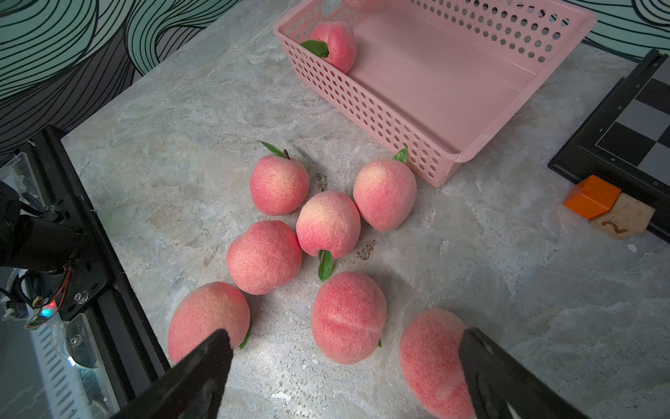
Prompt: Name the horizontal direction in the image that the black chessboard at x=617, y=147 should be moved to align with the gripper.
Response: Left

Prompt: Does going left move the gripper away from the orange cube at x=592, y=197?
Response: Yes

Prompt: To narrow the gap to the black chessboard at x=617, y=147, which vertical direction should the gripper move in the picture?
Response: Up

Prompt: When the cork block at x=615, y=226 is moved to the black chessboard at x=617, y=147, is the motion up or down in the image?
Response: Up

